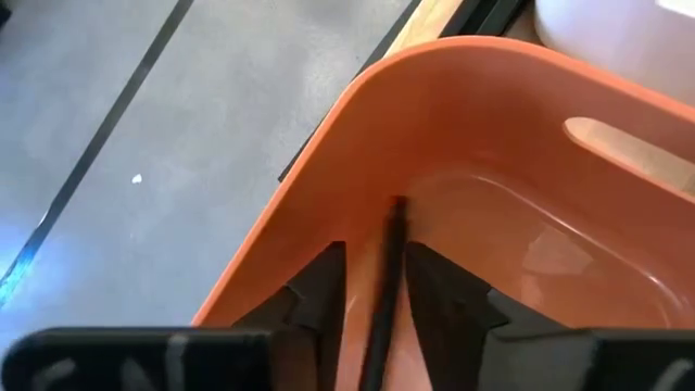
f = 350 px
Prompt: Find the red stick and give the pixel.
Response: I can't answer that: there isn't a red stick in the photo.

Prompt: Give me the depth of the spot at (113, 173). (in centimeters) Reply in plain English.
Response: 130.8 cm or so.

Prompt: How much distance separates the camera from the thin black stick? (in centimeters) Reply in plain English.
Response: That's 14.6 cm.

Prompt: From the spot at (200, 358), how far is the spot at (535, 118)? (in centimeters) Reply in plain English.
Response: That's roughly 10.1 cm.

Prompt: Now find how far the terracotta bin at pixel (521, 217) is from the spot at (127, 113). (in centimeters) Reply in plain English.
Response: Just about 154.2 cm.

